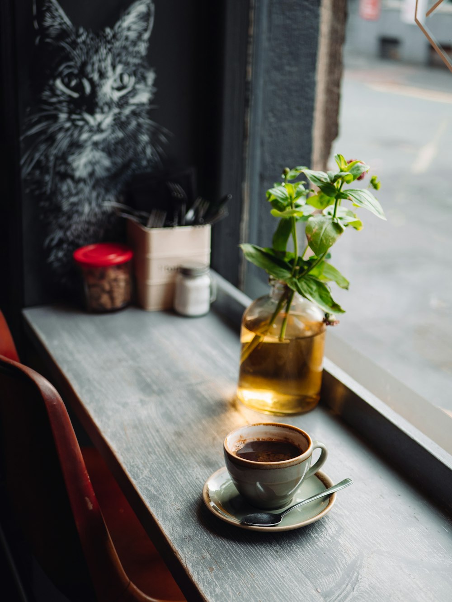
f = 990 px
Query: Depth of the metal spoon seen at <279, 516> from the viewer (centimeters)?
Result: 111.8 cm
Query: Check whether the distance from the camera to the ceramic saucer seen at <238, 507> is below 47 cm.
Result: nope
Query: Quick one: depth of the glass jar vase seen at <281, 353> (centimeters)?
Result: 130.9 cm
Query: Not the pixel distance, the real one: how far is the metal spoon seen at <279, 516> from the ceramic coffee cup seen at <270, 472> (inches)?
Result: 2.5 in
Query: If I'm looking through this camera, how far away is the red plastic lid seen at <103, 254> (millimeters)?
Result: 1607 mm
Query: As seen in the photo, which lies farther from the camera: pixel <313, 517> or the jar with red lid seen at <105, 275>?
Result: the jar with red lid seen at <105, 275>
